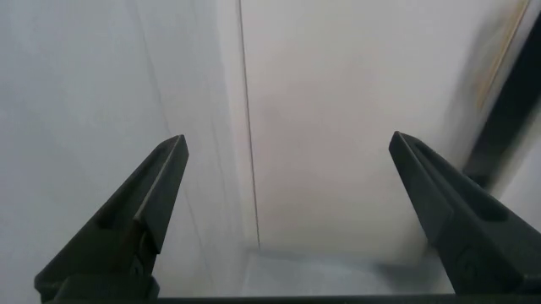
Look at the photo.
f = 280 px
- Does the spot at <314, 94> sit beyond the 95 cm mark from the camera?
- no
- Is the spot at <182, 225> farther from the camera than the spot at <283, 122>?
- no
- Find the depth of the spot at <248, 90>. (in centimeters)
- 44.6 cm
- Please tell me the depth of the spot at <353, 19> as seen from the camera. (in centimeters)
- 36.5 cm
